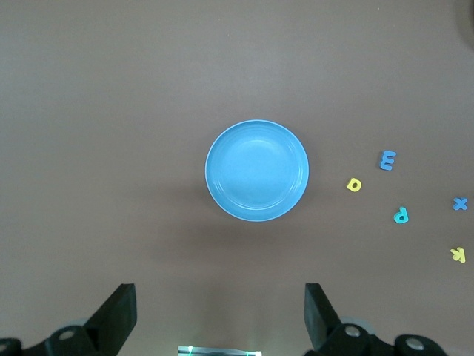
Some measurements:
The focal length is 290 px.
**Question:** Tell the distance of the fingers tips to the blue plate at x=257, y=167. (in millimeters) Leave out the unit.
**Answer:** 414

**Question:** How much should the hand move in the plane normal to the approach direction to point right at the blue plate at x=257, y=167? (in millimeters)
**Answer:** right 45 / up 54

